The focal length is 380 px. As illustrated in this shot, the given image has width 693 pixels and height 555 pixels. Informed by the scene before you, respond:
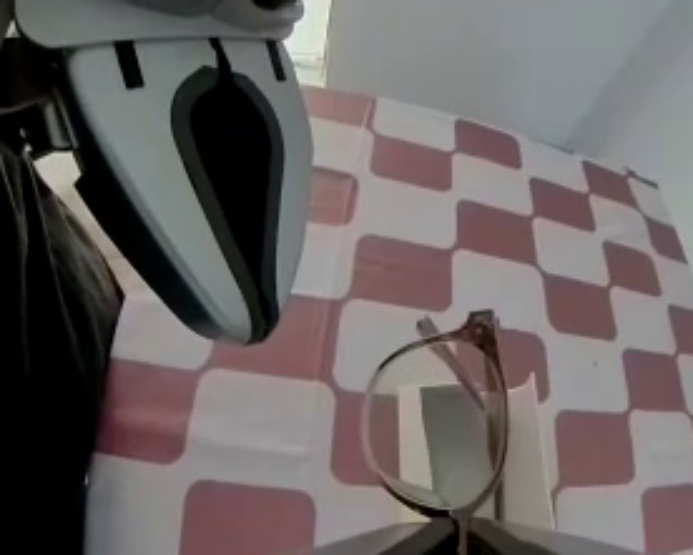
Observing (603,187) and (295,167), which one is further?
(603,187)

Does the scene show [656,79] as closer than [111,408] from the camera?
No

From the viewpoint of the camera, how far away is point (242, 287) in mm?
131

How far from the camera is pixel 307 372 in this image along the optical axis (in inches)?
10.65

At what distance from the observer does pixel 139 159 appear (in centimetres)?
10.7

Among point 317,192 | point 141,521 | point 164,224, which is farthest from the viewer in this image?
point 317,192

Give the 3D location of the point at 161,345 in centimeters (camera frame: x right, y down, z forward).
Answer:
(-13.5, 4.5, 27.4)

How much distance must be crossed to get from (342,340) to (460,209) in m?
0.180

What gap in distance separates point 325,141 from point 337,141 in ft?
0.041

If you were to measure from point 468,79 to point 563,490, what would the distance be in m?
1.416

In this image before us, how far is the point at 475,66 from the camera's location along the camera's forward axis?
4.057 ft

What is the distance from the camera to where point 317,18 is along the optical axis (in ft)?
4.572

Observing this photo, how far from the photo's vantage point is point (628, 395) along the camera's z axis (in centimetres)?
27.3

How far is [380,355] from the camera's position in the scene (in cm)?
28.0

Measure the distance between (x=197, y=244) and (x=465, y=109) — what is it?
1.524 metres

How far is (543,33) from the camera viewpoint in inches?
42.36

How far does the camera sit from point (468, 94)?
134.1cm

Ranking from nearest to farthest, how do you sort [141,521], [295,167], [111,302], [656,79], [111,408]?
[295,167] < [141,521] < [111,408] < [111,302] < [656,79]

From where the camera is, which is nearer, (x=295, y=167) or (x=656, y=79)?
(x=295, y=167)

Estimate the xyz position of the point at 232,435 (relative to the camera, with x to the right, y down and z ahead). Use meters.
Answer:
(-0.080, 0.102, 0.246)

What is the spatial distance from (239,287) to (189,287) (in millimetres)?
17

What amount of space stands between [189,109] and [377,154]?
0.955ft

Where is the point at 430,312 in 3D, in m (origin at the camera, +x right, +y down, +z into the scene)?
(0.067, 0.028, 0.302)
